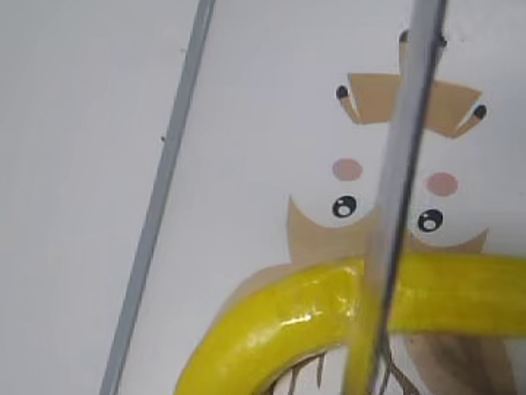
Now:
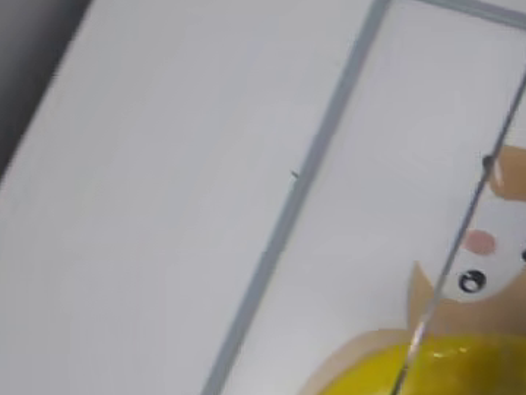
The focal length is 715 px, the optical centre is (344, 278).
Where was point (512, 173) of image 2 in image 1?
[365, 99]
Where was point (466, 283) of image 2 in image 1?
[339, 209]
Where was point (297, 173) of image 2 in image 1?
[164, 137]
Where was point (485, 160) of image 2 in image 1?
[339, 91]
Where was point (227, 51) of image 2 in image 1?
[79, 27]
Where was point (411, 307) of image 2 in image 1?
[292, 240]
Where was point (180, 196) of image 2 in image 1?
[59, 175]
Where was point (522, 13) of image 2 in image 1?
out of view
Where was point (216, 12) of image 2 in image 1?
out of view
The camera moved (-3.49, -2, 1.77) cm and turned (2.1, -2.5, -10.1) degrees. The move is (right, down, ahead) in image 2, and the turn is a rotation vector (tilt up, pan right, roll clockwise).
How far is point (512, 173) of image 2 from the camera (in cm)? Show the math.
In image 1: (365, 99)
Lens distortion: small
With the camera's turn undone = (365, 99) rotated by (-2.1, 2.5, 10.1) degrees = (424, 135)
Shift in x = 424 - 512 = -88 px
Pixels from centre = 424 - 344 = 80 px
Depth = (focal length * move right - pixels from centre * move ahead) / shift = (715 * (-3.49) - 80 * 1.77) / (-88) = (-2495.35 - 141.6) / (-88) = -2636.95 / (-88) = 30.0 cm
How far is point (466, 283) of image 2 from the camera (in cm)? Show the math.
In image 1: (339, 209)
Lens distortion: small
With the camera's turn undone = (339, 209) rotated by (-2.1, 2.5, 10.1) degrees = (380, 238)
Shift in x = 380 - 466 = -86 px
Pixels from centre = 380 - 344 = 36 px
Depth = (focal length * move right - pixels from centre * move ahead) / shift = (715 * (-3.49) - 36 * 1.77) / (-86) = (-2495.35 - 63.72) / (-86) = -2559.07 / (-86) = 29.8 cm
